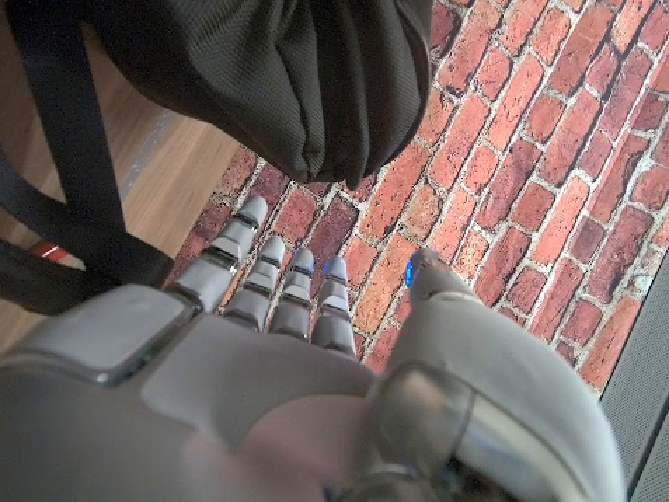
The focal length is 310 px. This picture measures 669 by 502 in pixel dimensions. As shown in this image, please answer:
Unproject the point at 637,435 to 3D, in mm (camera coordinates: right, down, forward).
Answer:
(1073, 608, 1145)

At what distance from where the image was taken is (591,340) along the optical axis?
0.67m

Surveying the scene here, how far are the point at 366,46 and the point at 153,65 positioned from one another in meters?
0.09

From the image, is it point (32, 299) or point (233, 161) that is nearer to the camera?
point (32, 299)

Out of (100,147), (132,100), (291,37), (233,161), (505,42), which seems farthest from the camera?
(505,42)

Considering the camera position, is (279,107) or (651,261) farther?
(651,261)

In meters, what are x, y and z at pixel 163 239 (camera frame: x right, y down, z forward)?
(-0.243, -0.015, 0.428)

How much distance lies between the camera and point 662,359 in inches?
46.85

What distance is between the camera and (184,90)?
0.13 m

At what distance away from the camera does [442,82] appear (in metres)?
0.61

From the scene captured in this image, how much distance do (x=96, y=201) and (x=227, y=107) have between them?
0.11 metres

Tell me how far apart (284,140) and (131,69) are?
7.8 centimetres

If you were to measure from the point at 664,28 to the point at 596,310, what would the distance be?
0.56 m

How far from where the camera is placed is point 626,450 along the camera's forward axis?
45.14 inches

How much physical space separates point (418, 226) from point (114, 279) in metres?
0.53

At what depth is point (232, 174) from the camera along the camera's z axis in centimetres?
55.9

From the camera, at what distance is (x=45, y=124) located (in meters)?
0.14

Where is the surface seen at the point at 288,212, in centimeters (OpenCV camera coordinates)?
(-8.8, -6.6, 58.1)

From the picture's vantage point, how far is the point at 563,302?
0.67 meters

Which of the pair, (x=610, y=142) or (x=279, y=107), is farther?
(x=610, y=142)

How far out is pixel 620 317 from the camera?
2.185ft

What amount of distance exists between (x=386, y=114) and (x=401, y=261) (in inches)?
18.50

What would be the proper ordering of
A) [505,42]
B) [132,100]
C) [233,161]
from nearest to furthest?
[132,100] < [233,161] < [505,42]
